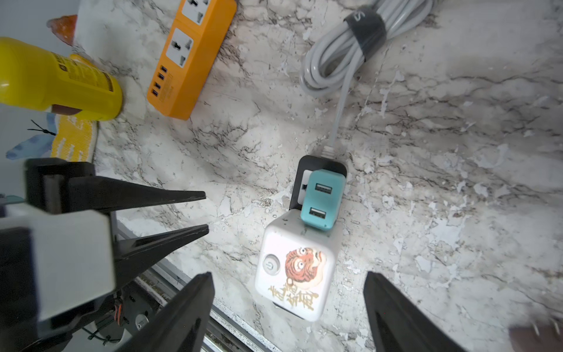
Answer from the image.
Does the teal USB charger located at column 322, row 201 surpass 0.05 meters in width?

no

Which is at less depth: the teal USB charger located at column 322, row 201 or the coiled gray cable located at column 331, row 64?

the teal USB charger

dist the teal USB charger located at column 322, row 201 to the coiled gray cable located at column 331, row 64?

about 0.143 meters

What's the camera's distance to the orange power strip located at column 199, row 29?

about 0.230 meters

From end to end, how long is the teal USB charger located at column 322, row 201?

about 0.042 meters

